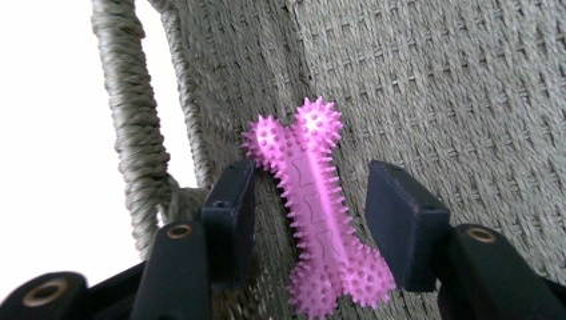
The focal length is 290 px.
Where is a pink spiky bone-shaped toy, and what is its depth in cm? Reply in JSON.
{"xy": [341, 268], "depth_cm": 15.2}
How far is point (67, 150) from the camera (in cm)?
21.9
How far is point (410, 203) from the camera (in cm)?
7.4
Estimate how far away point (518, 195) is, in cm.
16.7
